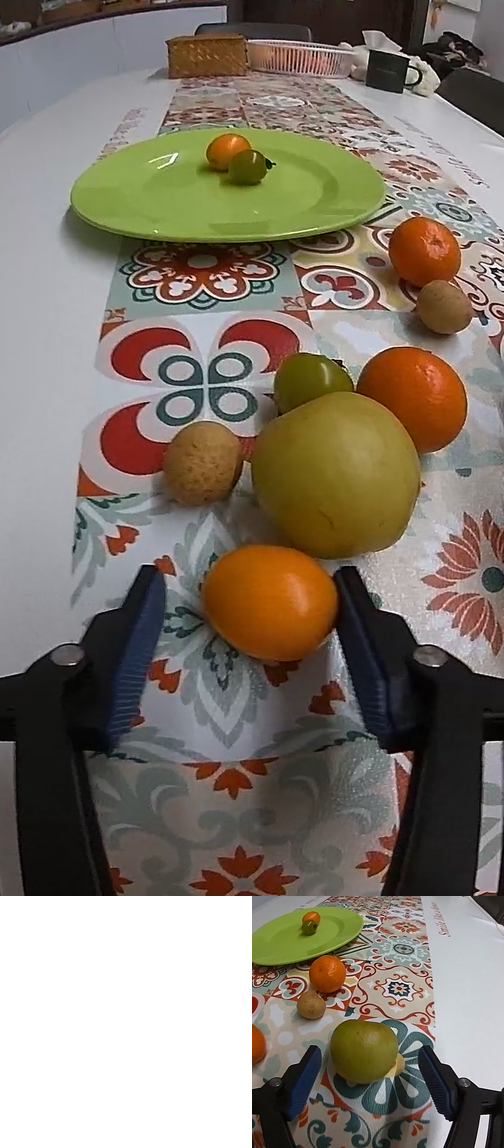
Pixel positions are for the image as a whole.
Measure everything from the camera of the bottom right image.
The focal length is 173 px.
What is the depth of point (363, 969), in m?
0.222
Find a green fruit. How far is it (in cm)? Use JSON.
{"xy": [364, 1051], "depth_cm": 10.3}
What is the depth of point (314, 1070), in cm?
9.9
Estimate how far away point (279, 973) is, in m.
0.215
